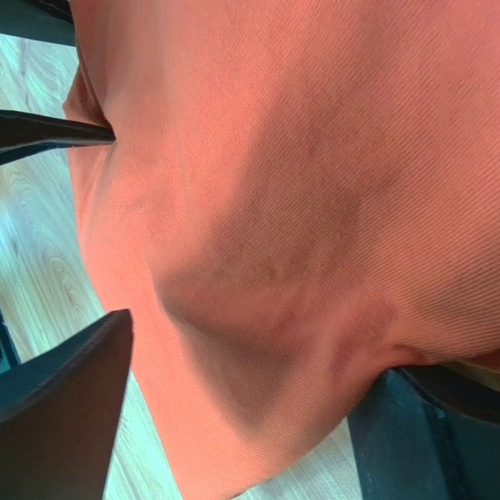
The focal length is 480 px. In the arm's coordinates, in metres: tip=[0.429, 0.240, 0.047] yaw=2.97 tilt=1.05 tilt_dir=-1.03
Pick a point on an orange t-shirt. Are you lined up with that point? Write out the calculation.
Orange t-shirt: pixel (390, 169)
Where the gripper would land if lowered straight down: (232, 322)
Offset right in the picture ~ 0.056 m
Offset up in the picture ~ 0.045 m
Picture right, in the arm's axes = (cos(yaw), sin(yaw)) = (cos(2.97), sin(2.97)) = (-0.985, 0.171)
Picture up, in the arm's axes = (-sin(yaw), cos(yaw)) = (-0.171, -0.985)
Move = offset right * picture right + offset up * picture up = 0.056 * (-0.985, 0.171) + 0.045 * (-0.171, -0.985) = (-0.063, -0.035) m
New position = tip + move = (0.429, 0.240) + (-0.063, -0.035) = (0.366, 0.205) m
Distance to move = sqrt((-0.063)**2 + (-0.035)**2) = 0.072 m
Lined up (within 0.02 m)? 0.072 >= 0.02, so no
